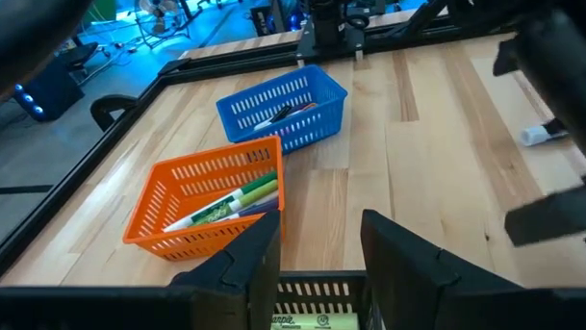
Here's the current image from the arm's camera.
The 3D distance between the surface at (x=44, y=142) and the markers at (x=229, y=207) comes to 310 centimetres.
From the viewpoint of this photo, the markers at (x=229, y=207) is 33 centimetres away.
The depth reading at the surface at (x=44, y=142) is 264 centimetres.
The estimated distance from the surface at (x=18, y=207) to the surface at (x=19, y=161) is 73 centimetres.
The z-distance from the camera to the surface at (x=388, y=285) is 8 centimetres.
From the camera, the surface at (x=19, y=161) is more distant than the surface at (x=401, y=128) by 211 centimetres.
